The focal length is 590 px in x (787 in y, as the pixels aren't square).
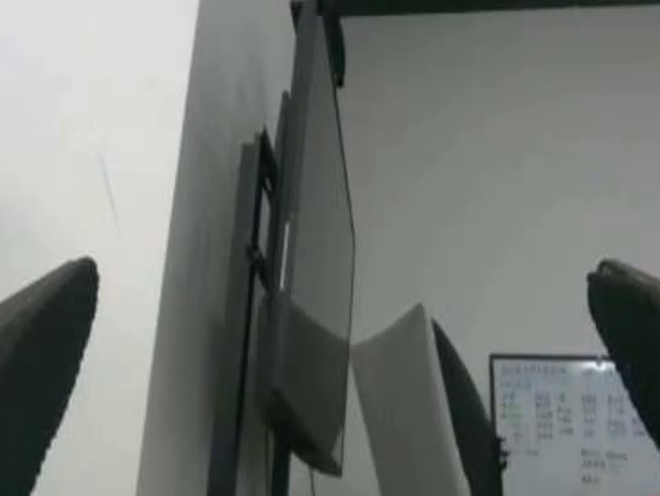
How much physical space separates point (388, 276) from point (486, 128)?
78.4 cm

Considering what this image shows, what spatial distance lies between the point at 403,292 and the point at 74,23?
215.3 cm

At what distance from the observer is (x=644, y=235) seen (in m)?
2.93

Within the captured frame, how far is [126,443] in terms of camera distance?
2.851 feet

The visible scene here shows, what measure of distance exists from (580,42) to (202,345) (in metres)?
2.79

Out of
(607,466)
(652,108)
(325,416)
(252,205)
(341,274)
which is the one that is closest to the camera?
(252,205)

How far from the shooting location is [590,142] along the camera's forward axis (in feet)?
10.11

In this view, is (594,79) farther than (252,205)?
Yes

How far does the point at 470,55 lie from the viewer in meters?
3.27

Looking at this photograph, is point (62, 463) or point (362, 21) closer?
point (62, 463)

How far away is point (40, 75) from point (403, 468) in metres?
1.39

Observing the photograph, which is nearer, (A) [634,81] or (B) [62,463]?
(B) [62,463]

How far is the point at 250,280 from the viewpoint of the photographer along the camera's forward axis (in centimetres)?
104.8

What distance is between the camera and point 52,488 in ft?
2.84

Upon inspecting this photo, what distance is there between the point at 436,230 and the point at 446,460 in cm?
147.8

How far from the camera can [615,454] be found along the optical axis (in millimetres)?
2677

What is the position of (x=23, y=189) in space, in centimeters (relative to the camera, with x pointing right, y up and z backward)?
(-54.1, 7.8, -100.4)

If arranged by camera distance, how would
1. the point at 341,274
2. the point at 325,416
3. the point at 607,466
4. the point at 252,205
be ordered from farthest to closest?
the point at 607,466, the point at 341,274, the point at 325,416, the point at 252,205

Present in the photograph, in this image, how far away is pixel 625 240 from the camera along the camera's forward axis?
9.642ft

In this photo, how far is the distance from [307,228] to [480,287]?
2096 millimetres

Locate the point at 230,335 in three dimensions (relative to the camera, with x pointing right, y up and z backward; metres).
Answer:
(-0.180, -0.117, -1.037)

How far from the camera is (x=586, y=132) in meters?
3.10

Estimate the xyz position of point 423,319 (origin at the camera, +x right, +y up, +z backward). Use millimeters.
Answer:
(265, -158, -1728)
